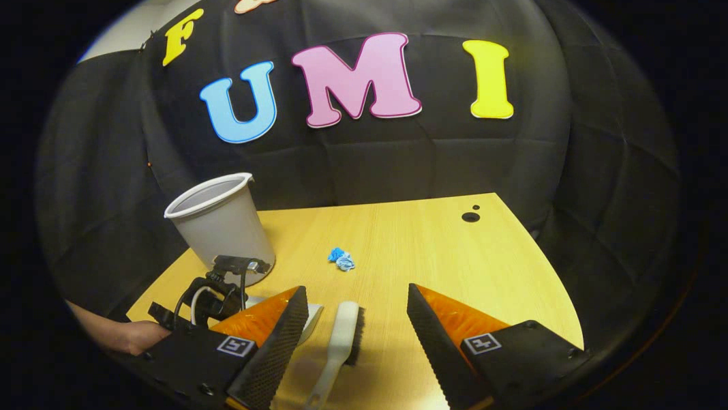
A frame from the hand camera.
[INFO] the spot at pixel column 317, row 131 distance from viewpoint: 0.626 meters.
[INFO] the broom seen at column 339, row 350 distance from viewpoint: 0.238 meters.
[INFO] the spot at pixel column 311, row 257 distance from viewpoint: 0.521 meters.
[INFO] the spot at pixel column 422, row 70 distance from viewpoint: 0.494 meters.
